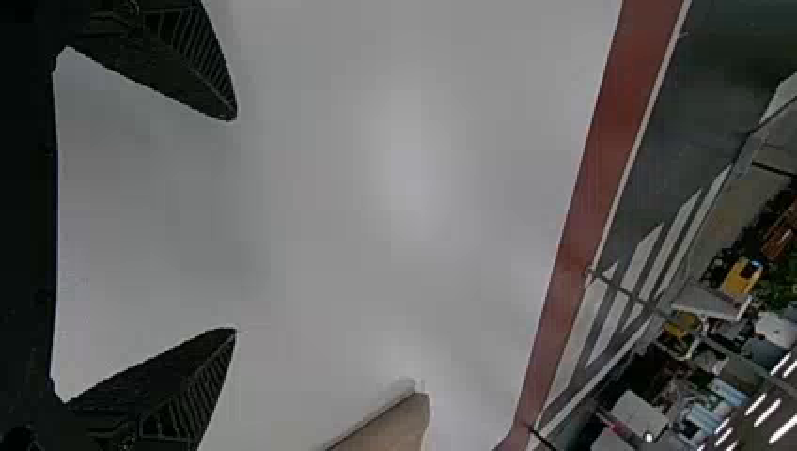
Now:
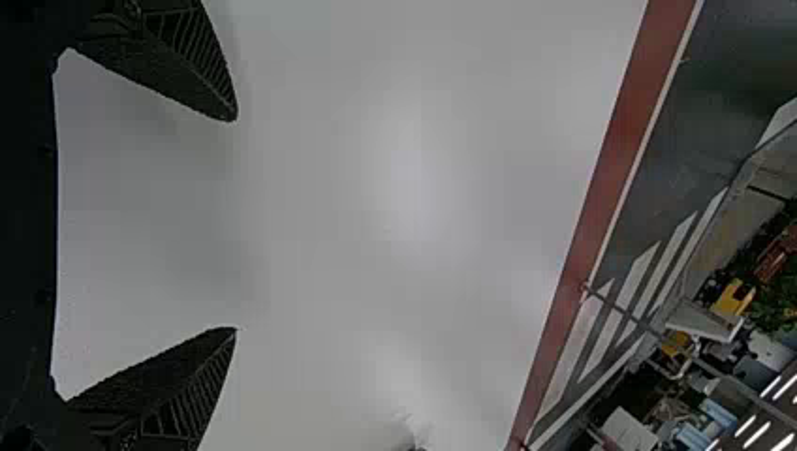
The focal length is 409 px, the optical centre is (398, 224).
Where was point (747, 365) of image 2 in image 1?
[754, 345]
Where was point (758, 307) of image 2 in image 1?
[766, 284]
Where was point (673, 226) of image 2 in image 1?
[677, 206]
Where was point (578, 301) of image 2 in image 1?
[582, 286]
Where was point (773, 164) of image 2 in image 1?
[777, 140]
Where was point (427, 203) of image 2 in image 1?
[408, 165]
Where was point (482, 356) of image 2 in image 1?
[480, 334]
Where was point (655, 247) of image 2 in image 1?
[658, 228]
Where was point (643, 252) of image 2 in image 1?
[647, 234]
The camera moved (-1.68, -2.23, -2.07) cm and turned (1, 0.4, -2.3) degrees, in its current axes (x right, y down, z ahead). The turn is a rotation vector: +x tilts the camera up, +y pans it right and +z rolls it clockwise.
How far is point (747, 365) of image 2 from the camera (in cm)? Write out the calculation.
Same point in image 1: (754, 345)
Lens distortion: small
Corrected for the turn = (754, 345) rotated by (-1, -0.4, 2.3) degrees = (746, 366)
Disparity in x = 746 - 747 = -1 px, too small to triangulate
Depth by eye: about 872.3 cm
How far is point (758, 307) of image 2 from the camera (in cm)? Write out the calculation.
Same point in image 1: (766, 284)
Lens distortion: small
Corrected for the turn = (766, 284) rotated by (-1, -0.4, 2.3) degrees = (759, 306)
Disparity in x = 759 - 758 = 1 px, too small to triangulate
Depth by eye: about 801.9 cm
